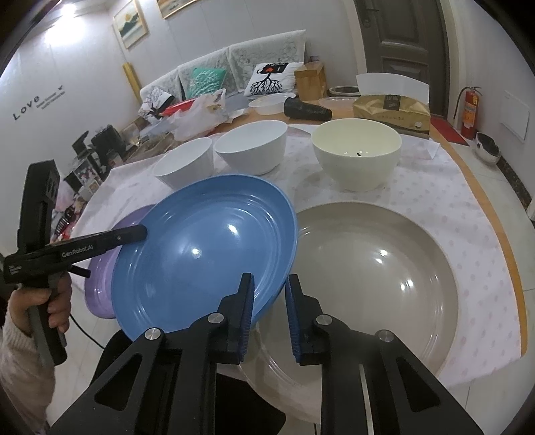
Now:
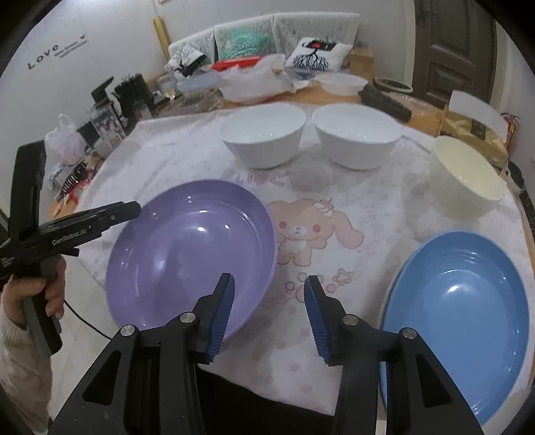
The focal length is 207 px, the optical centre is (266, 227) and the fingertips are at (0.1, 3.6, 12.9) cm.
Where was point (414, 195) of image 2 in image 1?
[307, 182]
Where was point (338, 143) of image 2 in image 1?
[235, 157]
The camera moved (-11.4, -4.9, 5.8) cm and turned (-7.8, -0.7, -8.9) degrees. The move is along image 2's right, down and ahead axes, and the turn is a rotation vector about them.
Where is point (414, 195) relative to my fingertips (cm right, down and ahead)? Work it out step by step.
Same point in image 1: (307, 182)
Lens distortion: too large to triangulate
Depth by eye ≈ 21.0 cm
Right of the camera ≈ 18.6 cm
Down from the camera ≈ -4.1 cm
From the fingertips = (right, down, depth) − fingertips = (18.6, -4.1, 21.0) − (0.1, 3.6, 12.9) = (18.5, -7.7, 8.1) cm
Would the fingertips close on that exact spot? no
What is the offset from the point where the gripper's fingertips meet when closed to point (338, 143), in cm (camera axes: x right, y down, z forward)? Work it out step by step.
Same point in image 1: (235, 157)
Lens distortion: too large to triangulate
Depth by eye ≈ 20.8 cm
Right of the camera ≈ 8.1 cm
Down from the camera ≈ -9.5 cm
From the fingertips = (right, down, depth) − fingertips = (8.1, -9.5, 20.8) − (0.1, 3.6, 12.9) = (8.0, -13.1, 7.9) cm
Would the fingertips close on that exact spot? no
